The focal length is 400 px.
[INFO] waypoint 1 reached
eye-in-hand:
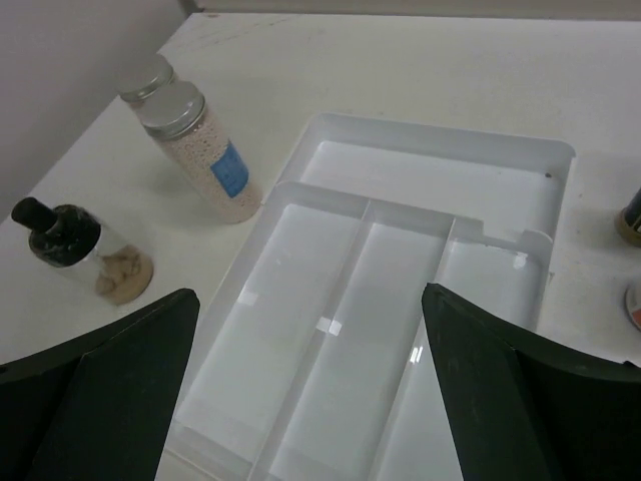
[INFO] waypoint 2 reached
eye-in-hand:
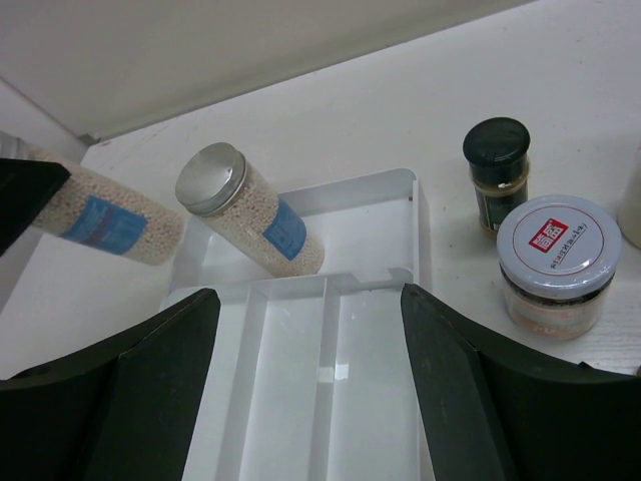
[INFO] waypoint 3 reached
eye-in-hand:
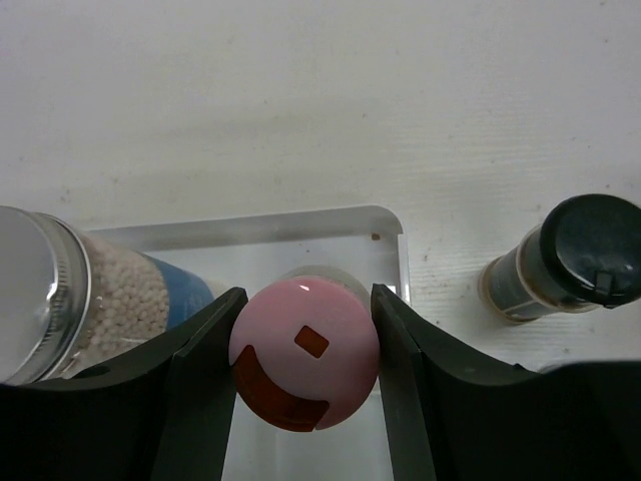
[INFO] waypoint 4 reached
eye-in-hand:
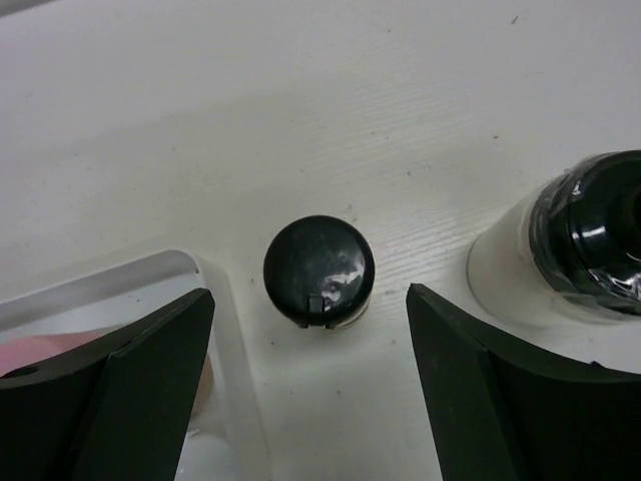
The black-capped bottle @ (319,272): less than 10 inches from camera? Yes.
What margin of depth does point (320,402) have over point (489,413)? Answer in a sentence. That's about 6.1 inches.
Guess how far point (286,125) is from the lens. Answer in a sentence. Its depth is about 10.8 inches.
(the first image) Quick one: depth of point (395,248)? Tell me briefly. 14.9 inches from the camera.
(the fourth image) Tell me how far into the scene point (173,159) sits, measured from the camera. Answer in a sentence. It's about 10.9 inches away.
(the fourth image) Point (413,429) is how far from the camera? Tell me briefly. 8.7 inches from the camera.
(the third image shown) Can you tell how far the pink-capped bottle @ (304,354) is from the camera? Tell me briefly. Roughly 4.4 inches from the viewpoint.
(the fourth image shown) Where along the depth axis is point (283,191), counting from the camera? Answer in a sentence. The depth is 10.3 inches.
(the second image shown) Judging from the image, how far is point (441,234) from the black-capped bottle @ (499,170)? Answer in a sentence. My estimate is 4.3 inches.
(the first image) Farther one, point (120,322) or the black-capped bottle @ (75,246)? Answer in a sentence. The black-capped bottle @ (75,246), it's more distant.
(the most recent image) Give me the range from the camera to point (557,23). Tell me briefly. Somewhere near 10.7 inches.
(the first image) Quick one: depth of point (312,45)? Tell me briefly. Approximately 23.3 inches.
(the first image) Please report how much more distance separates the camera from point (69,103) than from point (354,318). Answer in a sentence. Point (69,103) sits 12.1 inches further back.
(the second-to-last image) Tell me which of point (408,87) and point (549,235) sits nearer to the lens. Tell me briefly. Point (549,235), I think.
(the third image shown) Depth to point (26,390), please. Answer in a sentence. The camera is 1.7 inches from point (26,390).
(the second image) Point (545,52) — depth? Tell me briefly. About 15.9 inches.
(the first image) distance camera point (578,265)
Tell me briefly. Somewhere near 13.1 inches.
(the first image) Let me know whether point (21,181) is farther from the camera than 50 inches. No.
